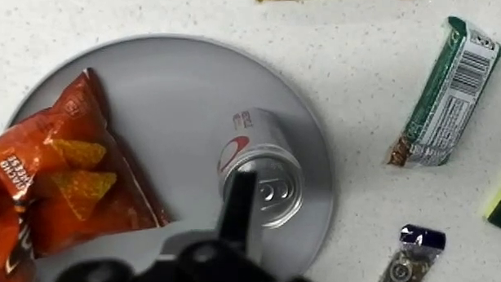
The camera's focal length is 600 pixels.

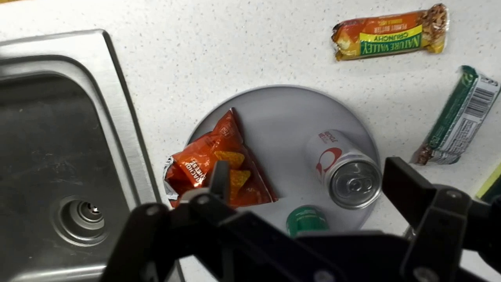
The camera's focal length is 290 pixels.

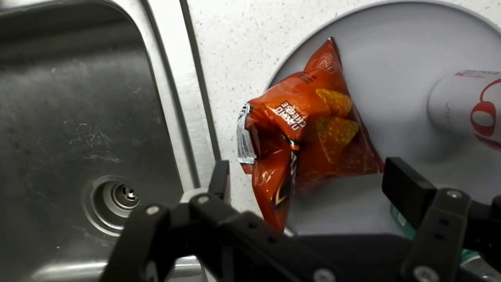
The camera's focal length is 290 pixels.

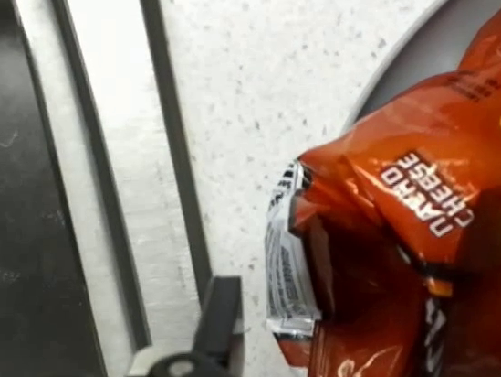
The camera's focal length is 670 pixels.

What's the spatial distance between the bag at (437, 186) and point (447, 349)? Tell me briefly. It's about 1.8 inches.
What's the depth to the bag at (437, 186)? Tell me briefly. Depth: 6.3 inches.
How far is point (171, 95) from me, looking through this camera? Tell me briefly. Close to 9.7 inches.
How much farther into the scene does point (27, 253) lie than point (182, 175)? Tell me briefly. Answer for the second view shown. Something like 10.0 inches.
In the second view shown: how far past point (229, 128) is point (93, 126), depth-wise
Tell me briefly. My estimate is 4.2 inches.
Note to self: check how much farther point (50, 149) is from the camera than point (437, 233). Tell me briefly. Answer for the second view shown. 15.9 inches more distance.
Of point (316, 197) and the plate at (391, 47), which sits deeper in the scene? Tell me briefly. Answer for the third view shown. It's point (316, 197).
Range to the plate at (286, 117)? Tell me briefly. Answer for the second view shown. Looks like 14.4 inches.
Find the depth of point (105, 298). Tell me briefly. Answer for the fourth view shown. I'd estimate 10.3 inches.
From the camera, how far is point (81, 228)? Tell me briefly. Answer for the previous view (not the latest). Looks like 19.3 inches.
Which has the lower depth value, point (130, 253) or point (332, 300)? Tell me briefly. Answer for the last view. point (332, 300)
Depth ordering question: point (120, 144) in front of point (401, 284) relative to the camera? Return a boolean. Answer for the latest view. False
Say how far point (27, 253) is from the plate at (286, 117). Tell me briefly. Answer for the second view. Around 23.5 inches.
